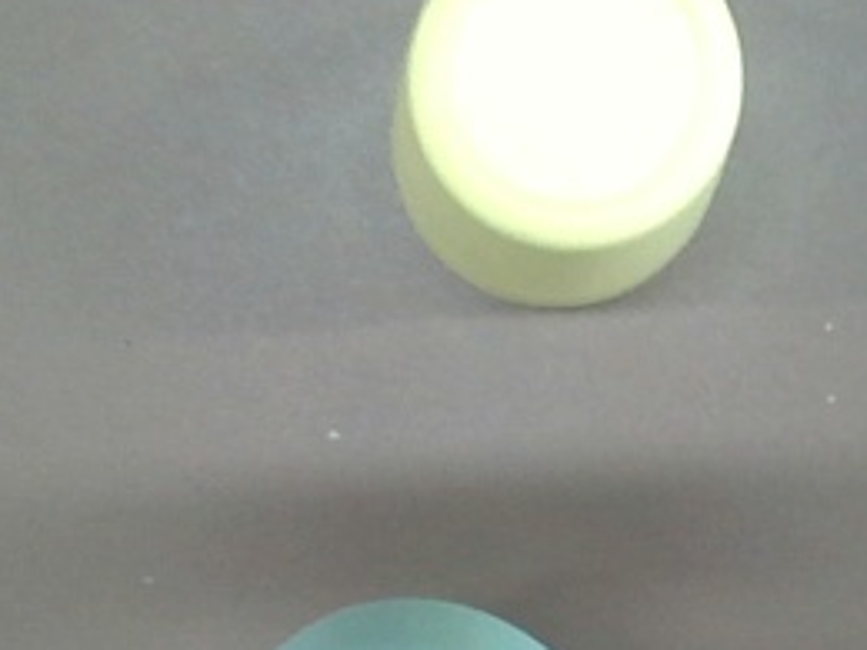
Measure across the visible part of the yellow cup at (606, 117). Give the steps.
Physical size ≈ 5.7 cm
Endpoints: (404, 67), (731, 149)
Size in pixels = √((731 − 404)² + (149 − 67)²) = 337 px
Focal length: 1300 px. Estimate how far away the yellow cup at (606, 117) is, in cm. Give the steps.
Depth = focal length × physical size / size in pixels = 1300 × 5.7 / 337 = 22.0 cm
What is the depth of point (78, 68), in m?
0.30
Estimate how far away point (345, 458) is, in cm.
30.8
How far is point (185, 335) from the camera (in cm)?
30.5
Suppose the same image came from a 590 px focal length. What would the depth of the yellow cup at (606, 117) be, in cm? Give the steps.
Depth = focal length × physical size / size in pixels = 590 × 5.7 / 337 = 10.0 cm
